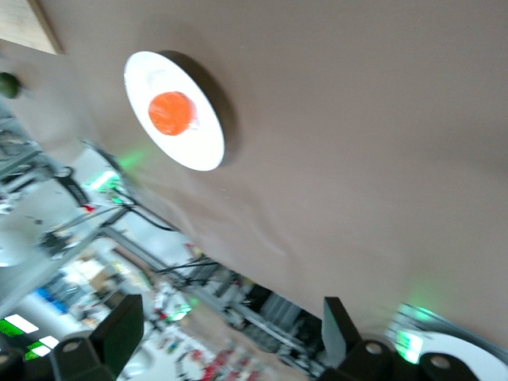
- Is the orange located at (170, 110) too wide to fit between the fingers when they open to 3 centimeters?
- yes
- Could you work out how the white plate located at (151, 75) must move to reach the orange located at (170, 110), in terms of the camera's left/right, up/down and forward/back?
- right: 3.7 centimeters, then down: 6.5 centimeters, then back: 1.8 centimeters
